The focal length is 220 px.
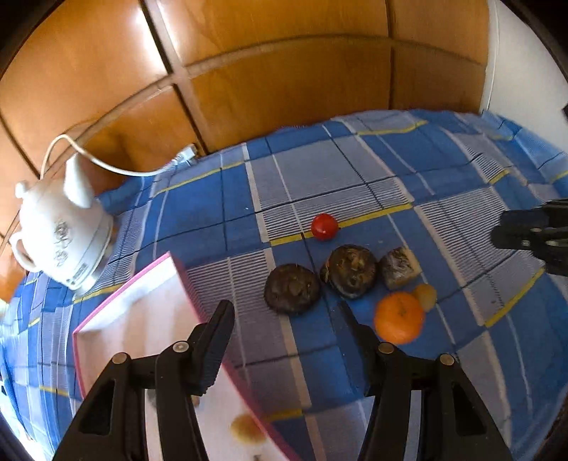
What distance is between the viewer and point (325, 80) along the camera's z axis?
292 millimetres

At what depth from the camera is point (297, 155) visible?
0.952 feet

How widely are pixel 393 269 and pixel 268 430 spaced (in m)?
0.15

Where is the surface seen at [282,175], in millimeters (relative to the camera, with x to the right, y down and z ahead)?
(0, -92, 271)

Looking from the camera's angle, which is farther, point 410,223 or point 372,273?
point 410,223

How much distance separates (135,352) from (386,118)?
51.0 cm

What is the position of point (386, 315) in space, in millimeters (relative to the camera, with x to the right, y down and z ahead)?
(72, 48, 134)

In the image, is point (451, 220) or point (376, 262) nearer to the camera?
point (376, 262)

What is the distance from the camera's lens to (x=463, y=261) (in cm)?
16.6

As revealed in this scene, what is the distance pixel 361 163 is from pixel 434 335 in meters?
0.22

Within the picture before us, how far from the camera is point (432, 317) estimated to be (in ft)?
0.49

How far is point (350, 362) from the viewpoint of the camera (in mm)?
71

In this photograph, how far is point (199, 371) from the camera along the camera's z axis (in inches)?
2.43

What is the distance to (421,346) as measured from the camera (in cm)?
13.8

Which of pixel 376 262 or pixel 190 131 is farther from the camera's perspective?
pixel 190 131

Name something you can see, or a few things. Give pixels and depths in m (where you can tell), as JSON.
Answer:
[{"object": "white electric kettle", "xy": [62, 238]}, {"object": "small yellow fruit", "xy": [425, 295], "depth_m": 0.143}, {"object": "pink box", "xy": [142, 319], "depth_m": 0.187}, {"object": "white cable", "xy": [117, 169]}, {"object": "red tomato", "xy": [324, 226], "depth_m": 0.197}]

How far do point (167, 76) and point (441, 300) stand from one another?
1.500ft

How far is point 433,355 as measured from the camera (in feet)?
0.43
